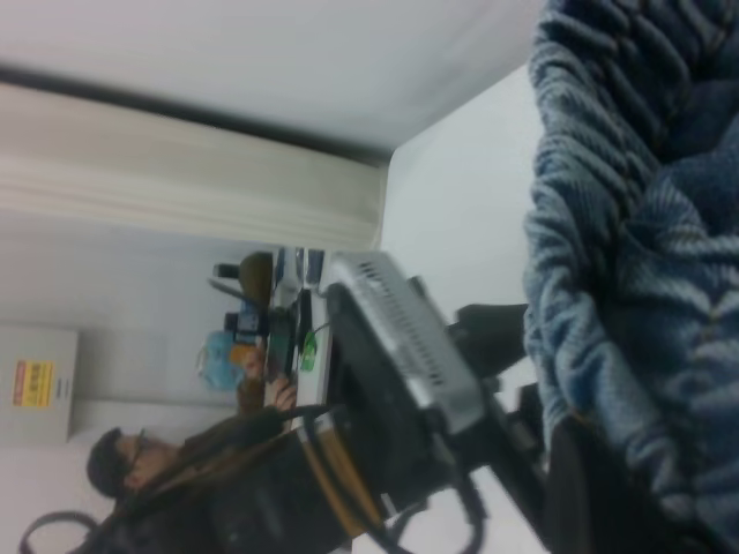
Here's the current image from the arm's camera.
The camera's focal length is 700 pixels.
Seen from the camera, pixel (408,124) lies at a depth of 95.1 cm.
When pixel (524,125) and pixel (404,229) are compared by distance to the camera, the closer is pixel (524,125).
Pixel (121,53) has a depth from the camera of 80.1 cm.
Measured from the camera, pixel (141,314) is 269.6 cm away.
